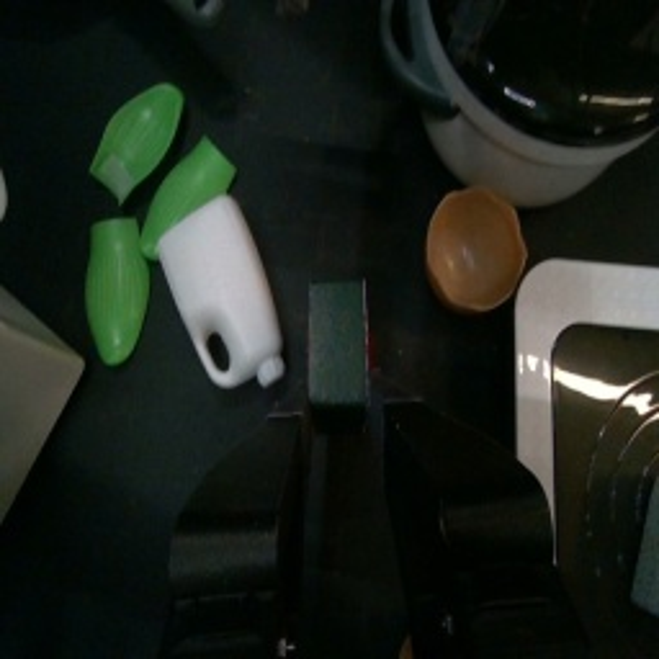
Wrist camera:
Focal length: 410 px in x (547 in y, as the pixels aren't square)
(1) Please tell me the depth of the spot at (199, 117) as seen from the camera. Answer in millimeters. No need to be exact.
Solution: 216mm
(2) dist the spot at (279, 199) to the white bottle at (222, 271) (millimeters)? No need to be exact.
Solution: 49mm
(3) Which is closer: the white bottle at (222, 271), the spot at (186, 135)?
Solution: the white bottle at (222, 271)
(4) which is nearer, the spot at (258, 320) or the spot at (302, 166)
Solution: the spot at (258, 320)
(5) Depth to the spot at (137, 544), please. Answer in millimeters. No need to be exact.
Solution: 192mm
